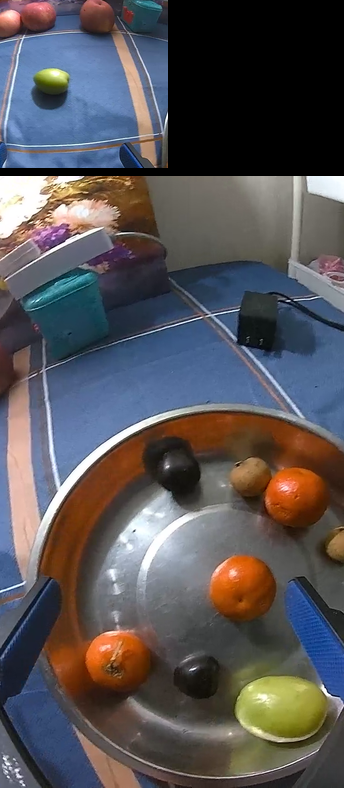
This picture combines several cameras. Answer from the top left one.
depth of the surface at (138, 19)
Use a full sentence. The estimated depth of the surface at (138, 19) from the camera is 10.5 in.
What's the depth to the surface at (72, 63)? Use a full sentence. The estimated depth of the surface at (72, 63) from the camera is 8.9 in.
How far does the surface at (55, 18) lie from the point of view of this shot? Use a full sentence. Relative to the camera, the surface at (55, 18) sits at a depth of 10.8 in.
What's the depth of the surface at (34, 47) in this frame? Use a full sentence. By my estimate, the surface at (34, 47) is 9.7 in from the camera.
depth of the surface at (70, 122)
Use a full sentence. From the viewpoint of this photo, the surface at (70, 122) is 6.9 in away.
